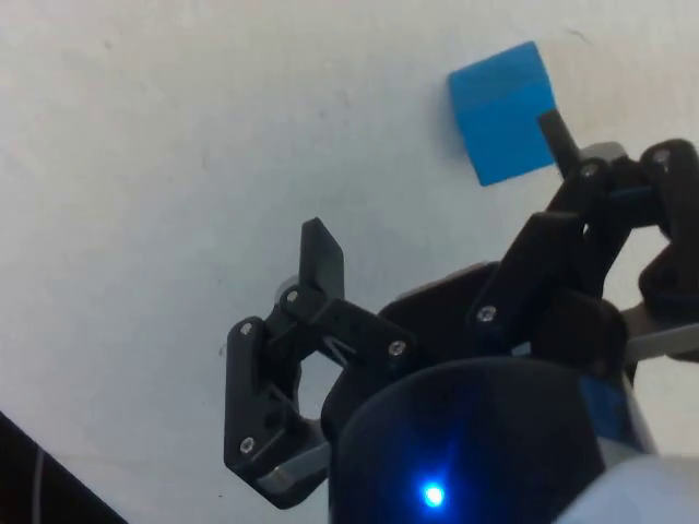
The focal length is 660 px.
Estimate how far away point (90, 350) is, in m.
0.538
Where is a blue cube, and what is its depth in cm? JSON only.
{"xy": [501, 112], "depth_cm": 33.8}
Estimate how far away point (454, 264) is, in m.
0.465
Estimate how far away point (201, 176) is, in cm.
42.8
